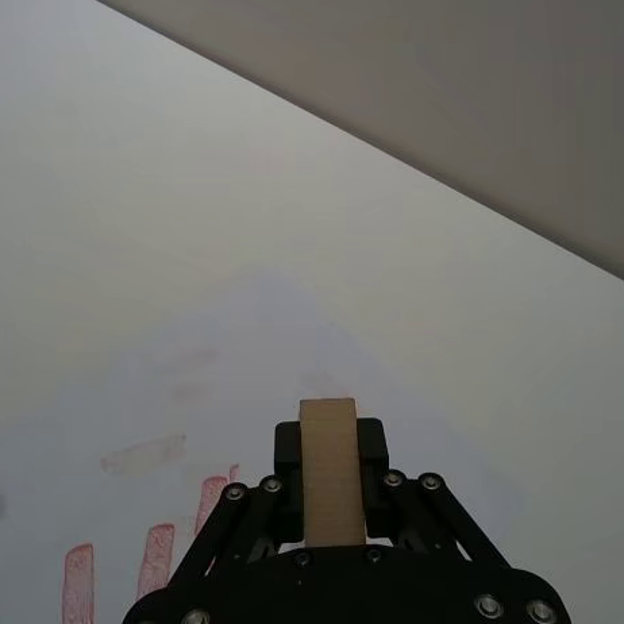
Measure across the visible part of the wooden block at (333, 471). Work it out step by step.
Physical span ≈ 1.6 cm
Endpoints: (302, 473), (358, 470)
Span in the image = √((358 − 302)² + (473 − 470)²) = 56 px
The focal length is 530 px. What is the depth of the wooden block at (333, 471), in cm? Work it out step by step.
Depth = focal length × physical span / span in the image = 530 × 1.6 / 56 = 15.1 cm
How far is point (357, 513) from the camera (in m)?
0.15
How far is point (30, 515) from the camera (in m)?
0.25
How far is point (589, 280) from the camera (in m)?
0.36
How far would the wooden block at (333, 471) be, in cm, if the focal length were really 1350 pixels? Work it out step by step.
Depth = focal length × physical span / span in the image = 1350 × 1.6 / 56 = 38.6 cm
